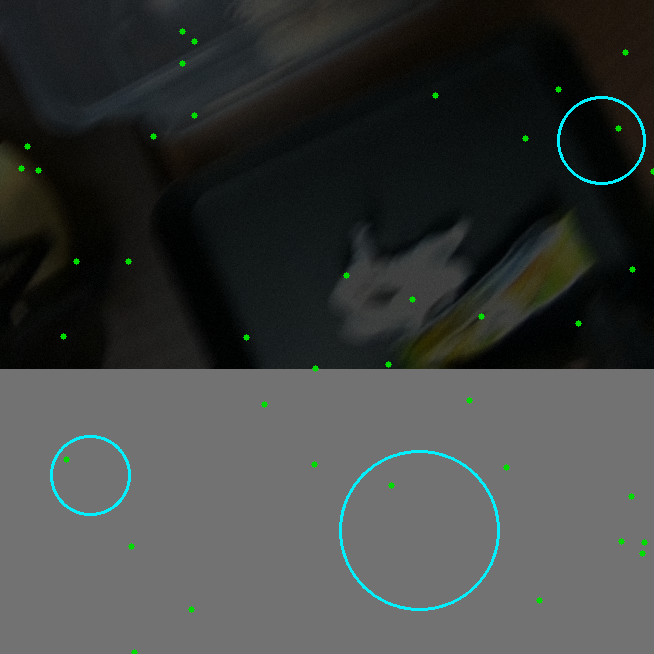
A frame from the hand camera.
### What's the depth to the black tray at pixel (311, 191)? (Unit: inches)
12.7

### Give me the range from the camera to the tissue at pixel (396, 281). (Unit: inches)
11.8

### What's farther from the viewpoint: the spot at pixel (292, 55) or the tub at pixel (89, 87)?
spot at pixel (292, 55)

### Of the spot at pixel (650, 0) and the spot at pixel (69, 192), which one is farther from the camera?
spot at pixel (69, 192)

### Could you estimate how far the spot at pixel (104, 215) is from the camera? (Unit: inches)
13.6

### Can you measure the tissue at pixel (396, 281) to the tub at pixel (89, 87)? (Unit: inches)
8.3

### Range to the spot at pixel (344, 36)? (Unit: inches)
12.3

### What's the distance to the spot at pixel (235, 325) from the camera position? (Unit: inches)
13.0

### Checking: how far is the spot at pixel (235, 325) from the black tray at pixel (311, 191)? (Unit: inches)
4.1

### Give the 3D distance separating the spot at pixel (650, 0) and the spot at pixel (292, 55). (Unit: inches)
9.0

